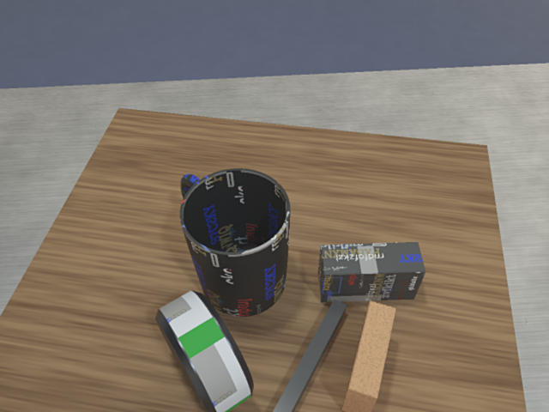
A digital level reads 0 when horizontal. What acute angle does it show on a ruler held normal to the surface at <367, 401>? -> 0°.
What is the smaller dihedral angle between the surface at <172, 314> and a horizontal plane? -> 26°.
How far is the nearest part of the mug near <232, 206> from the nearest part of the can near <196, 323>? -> 14 millimeters.
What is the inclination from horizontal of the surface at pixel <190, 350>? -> 16°.
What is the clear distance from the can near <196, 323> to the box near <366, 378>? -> 63 millimeters.
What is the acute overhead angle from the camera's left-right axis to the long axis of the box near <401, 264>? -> 2°.
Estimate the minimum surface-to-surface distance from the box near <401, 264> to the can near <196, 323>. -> 90 millimeters.
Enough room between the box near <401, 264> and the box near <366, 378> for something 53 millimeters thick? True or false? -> False.
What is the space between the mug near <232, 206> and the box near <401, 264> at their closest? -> 26 millimeters.
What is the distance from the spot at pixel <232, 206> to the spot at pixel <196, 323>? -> 124 millimeters.
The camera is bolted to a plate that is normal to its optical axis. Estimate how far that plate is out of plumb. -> 51°.
